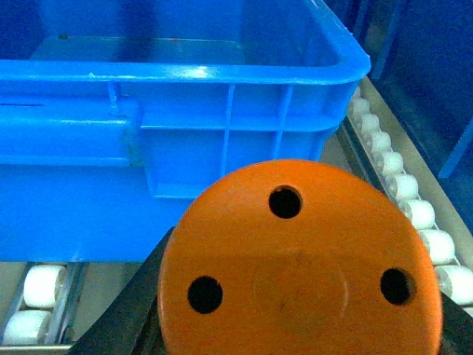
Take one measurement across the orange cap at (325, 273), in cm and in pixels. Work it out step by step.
Real span ≈ 4.8 cm
Edge pixels: (159, 273), (435, 273)
Span in the image = 435 - 159 = 276 px
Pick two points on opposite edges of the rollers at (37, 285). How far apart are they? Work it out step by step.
Real span ≈ 2.5 cm
Edge pixels: (25, 284), (60, 287)
Span in the image = sqrt((60 - 25)^2 + (287 - 284)^2) = 35 px
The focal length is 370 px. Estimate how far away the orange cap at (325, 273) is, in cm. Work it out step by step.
Distance from the camera = focal length * real span / span in the image = 370 * 4.8 / 276 = 6.4 cm
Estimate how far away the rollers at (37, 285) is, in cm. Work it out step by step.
Distance from the camera = focal length * real span / span in the image = 370 * 2.5 / 35 = 26.4 cm
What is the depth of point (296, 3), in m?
0.268
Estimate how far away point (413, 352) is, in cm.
6.1
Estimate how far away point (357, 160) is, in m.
0.414
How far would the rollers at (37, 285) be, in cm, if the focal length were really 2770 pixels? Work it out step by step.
Distance from the camera = focal length * real span / span in the image = 2770 * 2.5 / 35 = 197.9 cm
